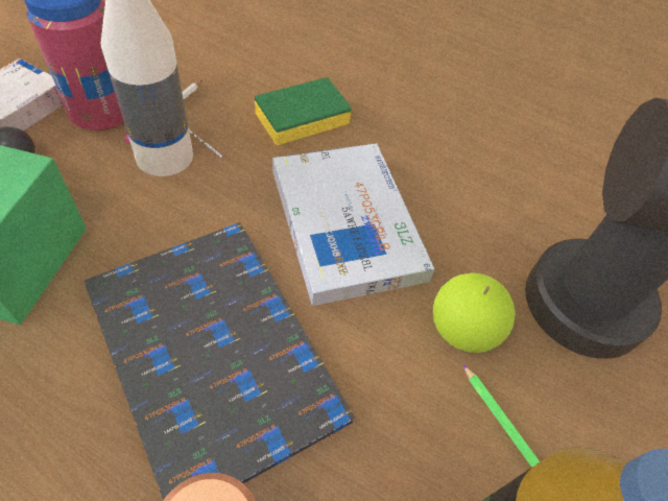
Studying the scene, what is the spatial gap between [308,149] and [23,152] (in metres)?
0.281

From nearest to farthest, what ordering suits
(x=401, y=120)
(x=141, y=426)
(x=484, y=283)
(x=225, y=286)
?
(x=141, y=426) < (x=484, y=283) < (x=225, y=286) < (x=401, y=120)

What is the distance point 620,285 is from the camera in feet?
1.395

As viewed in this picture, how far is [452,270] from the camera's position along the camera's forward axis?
1.704ft

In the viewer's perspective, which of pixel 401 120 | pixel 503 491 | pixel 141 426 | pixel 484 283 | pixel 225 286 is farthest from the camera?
pixel 401 120

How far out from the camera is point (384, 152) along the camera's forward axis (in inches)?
23.94

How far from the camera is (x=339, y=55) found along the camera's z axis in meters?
0.710

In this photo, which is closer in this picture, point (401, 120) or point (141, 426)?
point (141, 426)

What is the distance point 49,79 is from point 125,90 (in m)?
0.184

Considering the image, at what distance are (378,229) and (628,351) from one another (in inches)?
9.72

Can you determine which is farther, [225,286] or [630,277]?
[225,286]

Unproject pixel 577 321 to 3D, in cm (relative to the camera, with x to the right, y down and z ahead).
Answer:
(20.8, 6.1, 45.6)

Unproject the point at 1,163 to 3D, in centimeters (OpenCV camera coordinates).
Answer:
(-26.7, -7.0, 42.9)

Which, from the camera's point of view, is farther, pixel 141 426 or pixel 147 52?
pixel 147 52

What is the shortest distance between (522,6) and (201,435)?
77.2 cm

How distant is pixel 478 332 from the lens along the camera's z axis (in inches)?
16.78

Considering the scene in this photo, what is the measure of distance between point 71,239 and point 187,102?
22.6 cm

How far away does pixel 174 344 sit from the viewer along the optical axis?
0.437 m

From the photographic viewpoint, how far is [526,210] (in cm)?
57.4

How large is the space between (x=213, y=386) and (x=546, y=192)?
0.411 m

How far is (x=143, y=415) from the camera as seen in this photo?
402 mm

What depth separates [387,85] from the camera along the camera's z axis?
68.1 centimetres

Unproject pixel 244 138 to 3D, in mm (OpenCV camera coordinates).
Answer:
(-101, -127, 603)
